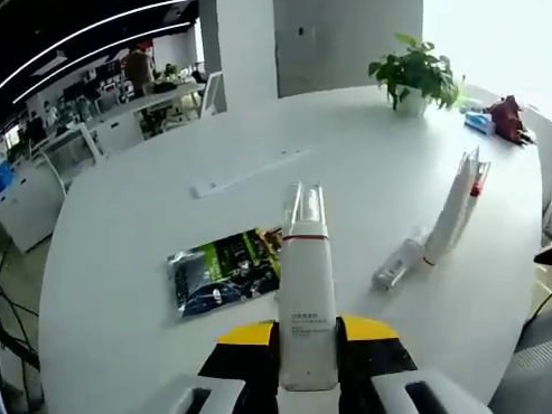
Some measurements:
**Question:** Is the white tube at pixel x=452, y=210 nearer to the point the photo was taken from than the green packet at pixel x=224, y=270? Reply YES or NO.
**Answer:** YES

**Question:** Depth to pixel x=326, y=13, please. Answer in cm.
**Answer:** 223.5 cm

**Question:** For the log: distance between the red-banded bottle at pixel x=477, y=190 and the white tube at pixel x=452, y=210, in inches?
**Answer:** 2.5 in

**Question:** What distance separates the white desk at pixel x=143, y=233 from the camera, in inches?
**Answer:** 16.0 in

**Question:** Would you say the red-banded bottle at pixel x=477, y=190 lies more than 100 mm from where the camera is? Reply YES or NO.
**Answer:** YES

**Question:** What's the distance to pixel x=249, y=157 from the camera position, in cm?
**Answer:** 59.4 cm

